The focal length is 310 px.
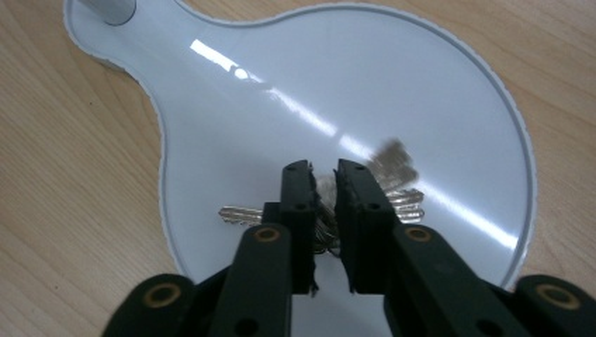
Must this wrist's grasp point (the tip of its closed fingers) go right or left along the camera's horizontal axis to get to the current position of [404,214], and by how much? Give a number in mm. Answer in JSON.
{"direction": "right", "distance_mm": 38}

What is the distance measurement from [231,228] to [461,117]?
116 mm

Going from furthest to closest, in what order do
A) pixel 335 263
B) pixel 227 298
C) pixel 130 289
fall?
1. pixel 130 289
2. pixel 335 263
3. pixel 227 298

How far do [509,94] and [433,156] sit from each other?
41mm

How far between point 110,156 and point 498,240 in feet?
0.639

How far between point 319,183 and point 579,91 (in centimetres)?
12.9

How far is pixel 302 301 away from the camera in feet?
0.449

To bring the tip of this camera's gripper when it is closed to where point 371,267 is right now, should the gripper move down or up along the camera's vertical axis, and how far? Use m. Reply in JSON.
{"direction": "down", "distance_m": 0.019}

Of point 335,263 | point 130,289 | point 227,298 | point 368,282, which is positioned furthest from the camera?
point 130,289

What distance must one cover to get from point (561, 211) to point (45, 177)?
0.264 metres

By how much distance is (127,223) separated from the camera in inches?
6.37

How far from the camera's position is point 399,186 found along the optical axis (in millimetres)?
136

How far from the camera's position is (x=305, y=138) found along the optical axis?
14.2 centimetres

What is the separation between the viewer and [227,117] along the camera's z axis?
146 mm

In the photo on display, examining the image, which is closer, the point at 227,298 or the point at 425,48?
the point at 227,298

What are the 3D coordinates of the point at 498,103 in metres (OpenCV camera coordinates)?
(0.089, -0.029, 0.134)

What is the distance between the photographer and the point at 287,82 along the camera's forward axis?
145mm

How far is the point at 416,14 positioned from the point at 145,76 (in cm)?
13.9

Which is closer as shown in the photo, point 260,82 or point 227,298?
point 227,298

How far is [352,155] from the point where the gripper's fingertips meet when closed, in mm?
34

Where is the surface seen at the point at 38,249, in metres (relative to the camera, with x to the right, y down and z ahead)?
(-0.142, 0.045, 0.167)

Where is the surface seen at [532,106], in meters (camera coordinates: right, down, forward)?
(0.111, -0.029, 0.143)

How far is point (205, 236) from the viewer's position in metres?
0.143

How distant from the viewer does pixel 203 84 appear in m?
0.149

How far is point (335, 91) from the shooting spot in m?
0.143

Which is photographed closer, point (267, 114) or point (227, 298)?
point (227, 298)

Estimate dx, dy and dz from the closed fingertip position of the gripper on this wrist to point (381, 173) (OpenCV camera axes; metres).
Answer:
(0.029, -0.004, 0.026)
